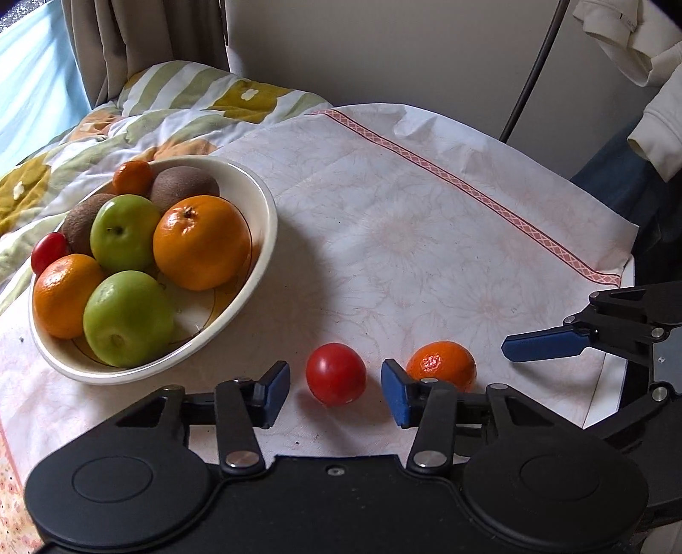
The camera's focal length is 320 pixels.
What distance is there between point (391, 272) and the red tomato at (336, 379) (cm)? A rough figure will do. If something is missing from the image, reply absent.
10

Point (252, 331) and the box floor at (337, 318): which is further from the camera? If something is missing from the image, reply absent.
absent

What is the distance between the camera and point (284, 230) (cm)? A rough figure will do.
24

